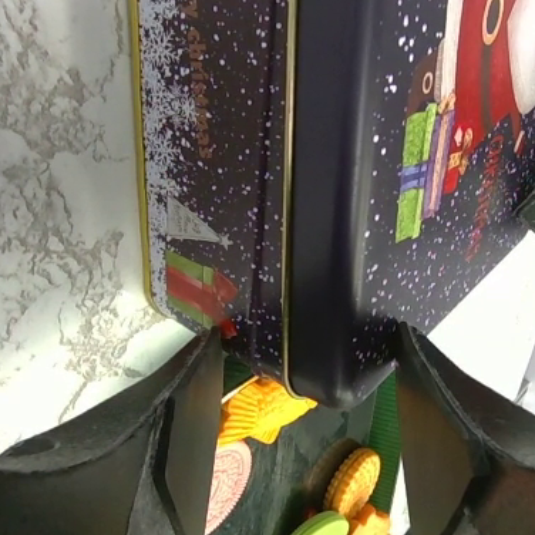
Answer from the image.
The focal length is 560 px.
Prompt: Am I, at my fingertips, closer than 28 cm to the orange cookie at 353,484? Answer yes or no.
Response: yes

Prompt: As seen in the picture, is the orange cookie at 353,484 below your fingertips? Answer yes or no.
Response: yes

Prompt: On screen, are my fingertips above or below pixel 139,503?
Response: above

